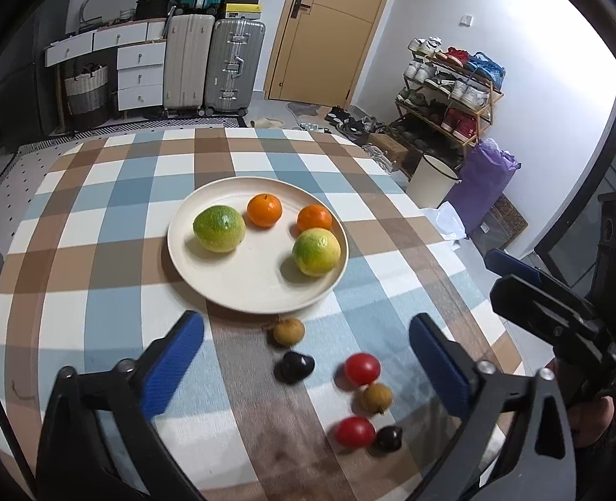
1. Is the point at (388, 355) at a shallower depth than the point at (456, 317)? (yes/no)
Yes.
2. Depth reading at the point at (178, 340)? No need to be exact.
8 centimetres.
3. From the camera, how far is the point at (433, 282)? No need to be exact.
36 centimetres.
